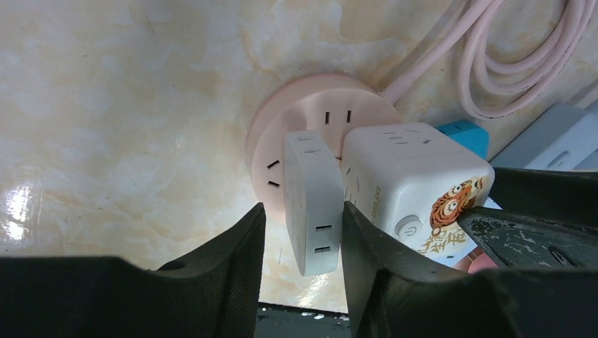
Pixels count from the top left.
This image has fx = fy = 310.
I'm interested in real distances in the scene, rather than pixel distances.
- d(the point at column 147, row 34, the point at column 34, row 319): 16 cm
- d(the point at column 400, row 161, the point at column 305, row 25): 9 cm
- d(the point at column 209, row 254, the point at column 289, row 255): 18 cm
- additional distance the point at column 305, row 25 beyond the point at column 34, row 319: 14 cm
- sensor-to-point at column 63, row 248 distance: 20 cm
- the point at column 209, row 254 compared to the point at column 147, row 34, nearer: the point at column 209, row 254
